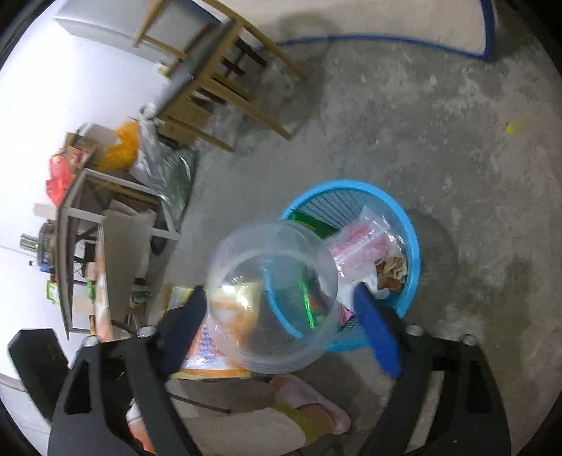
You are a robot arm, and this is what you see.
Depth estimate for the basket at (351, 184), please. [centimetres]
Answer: That's 28.9 centimetres.
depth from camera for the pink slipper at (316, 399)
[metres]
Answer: Maybe 0.429 metres.
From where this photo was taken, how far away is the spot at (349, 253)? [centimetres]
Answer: Looks like 31.6 centimetres.
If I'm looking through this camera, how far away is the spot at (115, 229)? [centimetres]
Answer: 50.4 centimetres or so.
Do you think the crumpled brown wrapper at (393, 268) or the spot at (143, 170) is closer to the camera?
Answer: That's the crumpled brown wrapper at (393, 268).
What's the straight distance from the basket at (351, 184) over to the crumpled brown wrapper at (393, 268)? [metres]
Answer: I get 0.157 metres.
